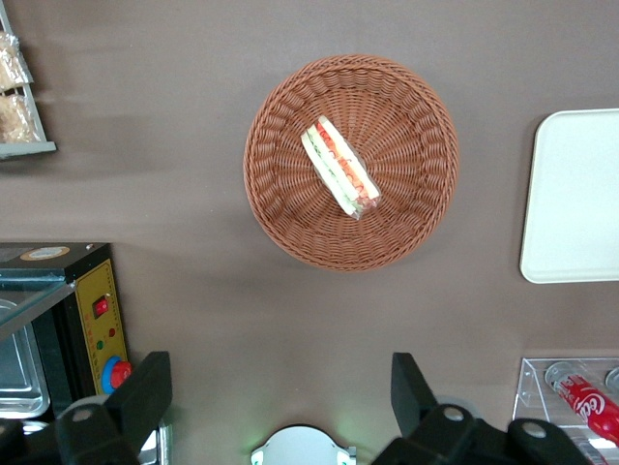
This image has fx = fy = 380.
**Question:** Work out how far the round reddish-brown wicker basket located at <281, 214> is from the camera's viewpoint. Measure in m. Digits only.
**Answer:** 0.565

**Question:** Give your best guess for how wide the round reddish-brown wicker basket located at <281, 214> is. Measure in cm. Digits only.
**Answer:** 29.0

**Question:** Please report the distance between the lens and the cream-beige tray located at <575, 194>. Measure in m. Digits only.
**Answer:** 0.572

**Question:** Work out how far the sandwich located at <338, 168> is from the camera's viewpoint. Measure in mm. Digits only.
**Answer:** 474

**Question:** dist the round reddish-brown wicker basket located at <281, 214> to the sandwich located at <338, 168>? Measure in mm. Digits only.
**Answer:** 132

